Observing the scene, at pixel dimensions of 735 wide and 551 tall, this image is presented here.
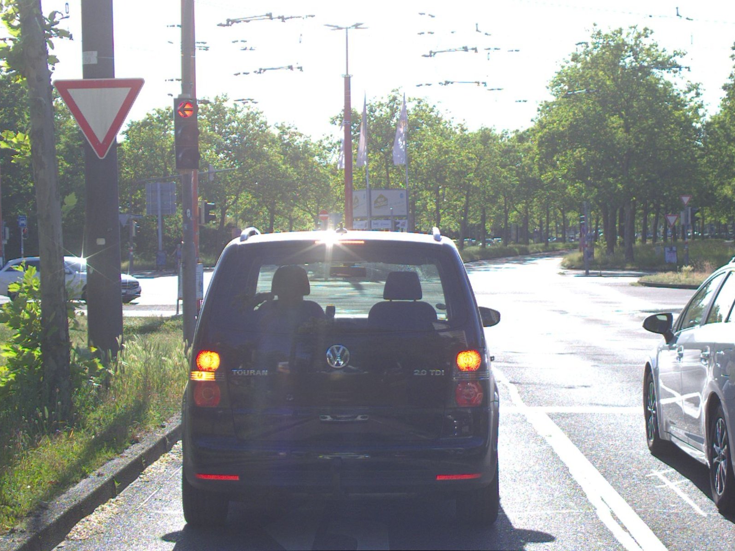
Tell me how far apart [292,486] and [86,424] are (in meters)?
4.51

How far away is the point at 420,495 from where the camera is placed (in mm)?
7948

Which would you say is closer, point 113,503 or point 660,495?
point 113,503

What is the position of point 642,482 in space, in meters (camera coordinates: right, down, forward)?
(1.82, 1.36, 10.37)

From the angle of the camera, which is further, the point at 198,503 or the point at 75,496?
the point at 75,496

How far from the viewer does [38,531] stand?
7.93 metres

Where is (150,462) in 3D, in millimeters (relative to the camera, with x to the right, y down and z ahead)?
(-1454, 1243, 10576)

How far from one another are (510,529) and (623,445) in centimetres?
395

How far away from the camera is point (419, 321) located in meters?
8.09

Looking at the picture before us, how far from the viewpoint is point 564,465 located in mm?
11146

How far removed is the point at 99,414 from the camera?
12185 mm

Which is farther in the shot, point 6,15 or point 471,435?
point 6,15

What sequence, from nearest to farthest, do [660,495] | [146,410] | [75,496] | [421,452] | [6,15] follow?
[421,452] → [75,496] → [660,495] → [6,15] → [146,410]

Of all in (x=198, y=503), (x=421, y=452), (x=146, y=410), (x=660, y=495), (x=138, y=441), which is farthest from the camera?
(x=146, y=410)

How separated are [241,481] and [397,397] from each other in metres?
0.90

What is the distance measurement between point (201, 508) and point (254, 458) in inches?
30.0

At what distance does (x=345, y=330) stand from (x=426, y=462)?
2.02m

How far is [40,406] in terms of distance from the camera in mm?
11645

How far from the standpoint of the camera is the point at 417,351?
798cm

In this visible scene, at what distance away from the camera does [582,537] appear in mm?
8221

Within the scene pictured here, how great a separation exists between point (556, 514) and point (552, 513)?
0.24 feet

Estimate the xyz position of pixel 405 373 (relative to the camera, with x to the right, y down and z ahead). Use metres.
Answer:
(0.19, 0.50, 7.98)

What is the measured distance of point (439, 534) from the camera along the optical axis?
828 cm
